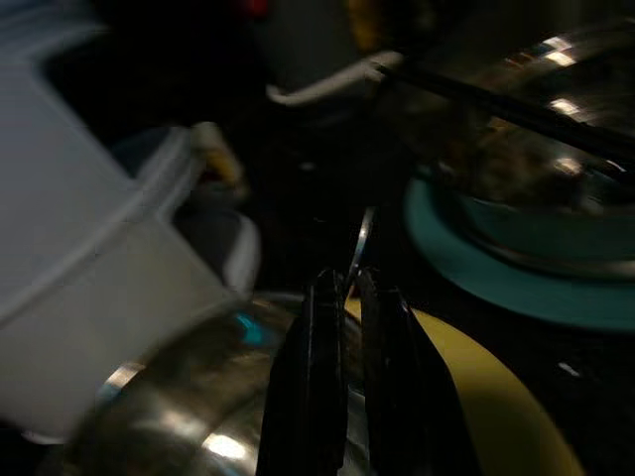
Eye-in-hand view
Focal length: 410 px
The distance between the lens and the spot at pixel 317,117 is 464 mm.
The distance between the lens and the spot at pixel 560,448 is 136 mm.
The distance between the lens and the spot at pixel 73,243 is 220 mm.
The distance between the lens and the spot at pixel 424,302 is 224 mm.
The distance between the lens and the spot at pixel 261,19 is 401 mm.
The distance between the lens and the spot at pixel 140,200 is 241 mm.
